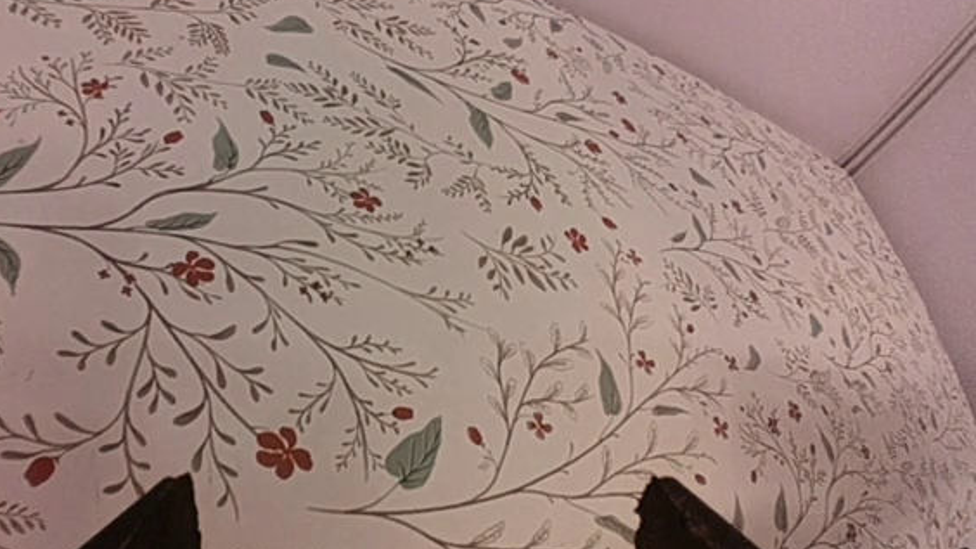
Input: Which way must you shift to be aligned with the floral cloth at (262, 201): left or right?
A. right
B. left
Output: B
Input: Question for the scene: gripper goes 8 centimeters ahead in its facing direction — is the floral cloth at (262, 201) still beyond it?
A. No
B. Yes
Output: B
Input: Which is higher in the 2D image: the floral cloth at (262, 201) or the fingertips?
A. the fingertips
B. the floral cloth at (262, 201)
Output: B
